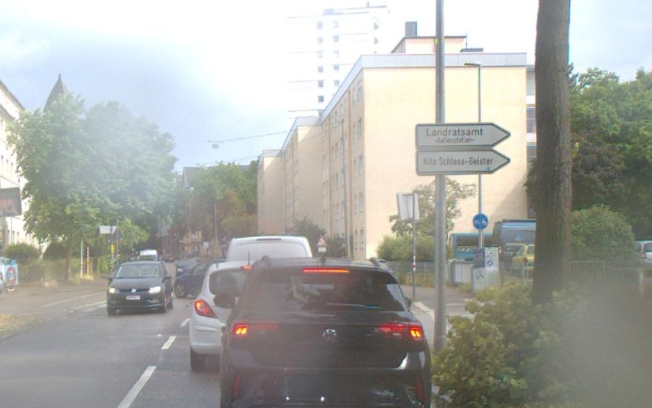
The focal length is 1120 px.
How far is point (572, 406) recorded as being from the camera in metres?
10.3

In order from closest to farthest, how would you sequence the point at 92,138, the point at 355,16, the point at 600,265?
the point at 355,16, the point at 600,265, the point at 92,138

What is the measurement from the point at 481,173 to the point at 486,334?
6.24m

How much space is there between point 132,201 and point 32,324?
40749mm

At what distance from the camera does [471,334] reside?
1104cm

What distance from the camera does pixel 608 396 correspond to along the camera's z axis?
10539 mm

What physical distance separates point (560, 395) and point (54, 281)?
56185 mm

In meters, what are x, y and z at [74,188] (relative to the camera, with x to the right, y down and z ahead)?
(-14.62, -0.89, 64.50)

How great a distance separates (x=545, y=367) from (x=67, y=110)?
5674cm

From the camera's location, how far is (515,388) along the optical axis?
1048 cm

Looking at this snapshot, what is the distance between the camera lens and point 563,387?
33.9 feet

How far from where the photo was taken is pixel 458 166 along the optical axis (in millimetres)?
16969

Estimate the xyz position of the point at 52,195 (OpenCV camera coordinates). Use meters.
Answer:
(-16.16, -0.51, 65.44)

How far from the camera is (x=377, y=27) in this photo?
1694 cm

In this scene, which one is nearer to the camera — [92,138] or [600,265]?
[600,265]

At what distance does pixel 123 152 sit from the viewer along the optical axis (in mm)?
65240

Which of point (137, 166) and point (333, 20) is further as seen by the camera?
point (137, 166)

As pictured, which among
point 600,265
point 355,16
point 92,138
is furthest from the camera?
point 92,138

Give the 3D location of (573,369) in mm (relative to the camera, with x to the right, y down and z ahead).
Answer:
(2332, 1494, 10705)

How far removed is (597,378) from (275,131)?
24.8 feet

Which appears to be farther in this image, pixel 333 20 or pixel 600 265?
pixel 600 265

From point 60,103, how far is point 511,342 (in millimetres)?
57518

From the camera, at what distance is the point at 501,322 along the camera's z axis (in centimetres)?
1109
